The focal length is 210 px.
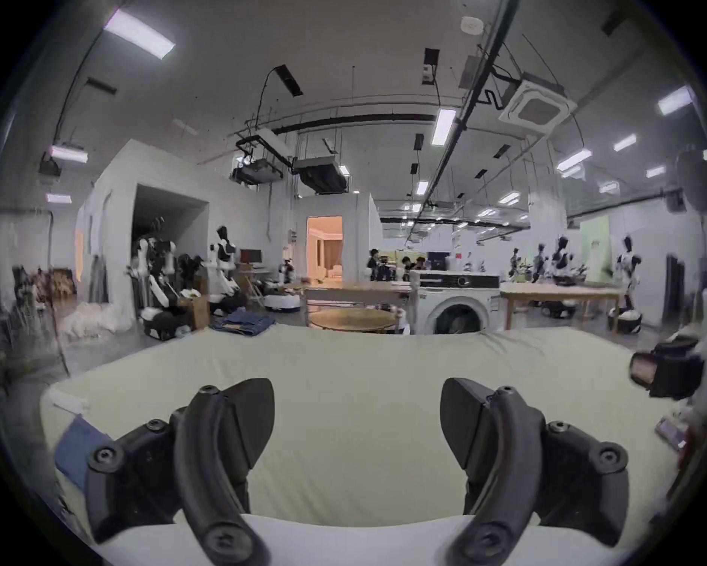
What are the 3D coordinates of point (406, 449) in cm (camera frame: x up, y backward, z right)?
(-28.9, -29.1, 9.2)

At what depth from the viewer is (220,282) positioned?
3.299m

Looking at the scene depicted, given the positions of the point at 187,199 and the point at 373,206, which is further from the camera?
the point at 373,206

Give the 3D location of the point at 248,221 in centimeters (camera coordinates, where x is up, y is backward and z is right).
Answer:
(173.6, -539.8, -295.3)

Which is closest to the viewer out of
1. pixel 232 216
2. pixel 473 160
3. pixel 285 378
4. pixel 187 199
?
pixel 285 378

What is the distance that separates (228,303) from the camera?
3139 millimetres

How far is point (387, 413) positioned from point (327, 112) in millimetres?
6331

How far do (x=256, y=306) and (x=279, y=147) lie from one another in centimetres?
343.8

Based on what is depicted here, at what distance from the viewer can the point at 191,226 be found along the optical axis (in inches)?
161.14

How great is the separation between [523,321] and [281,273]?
14.449 feet

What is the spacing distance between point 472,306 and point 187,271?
473.9 centimetres

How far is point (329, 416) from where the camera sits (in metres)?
0.391

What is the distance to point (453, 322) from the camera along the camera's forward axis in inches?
51.93

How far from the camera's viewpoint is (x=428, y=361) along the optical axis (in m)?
0.657

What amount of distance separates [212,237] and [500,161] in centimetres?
1010.6

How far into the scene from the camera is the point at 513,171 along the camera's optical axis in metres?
5.530

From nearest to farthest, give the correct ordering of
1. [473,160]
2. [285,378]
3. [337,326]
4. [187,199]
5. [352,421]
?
1. [352,421]
2. [285,378]
3. [337,326]
4. [187,199]
5. [473,160]

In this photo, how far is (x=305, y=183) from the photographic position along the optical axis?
5410mm

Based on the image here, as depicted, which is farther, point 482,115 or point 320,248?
point 320,248

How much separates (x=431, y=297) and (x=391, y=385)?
89.9 cm

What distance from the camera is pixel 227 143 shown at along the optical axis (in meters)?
4.691

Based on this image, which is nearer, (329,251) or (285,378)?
(285,378)

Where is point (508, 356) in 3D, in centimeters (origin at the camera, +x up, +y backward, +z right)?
(-26.3, -61.0, 55.5)
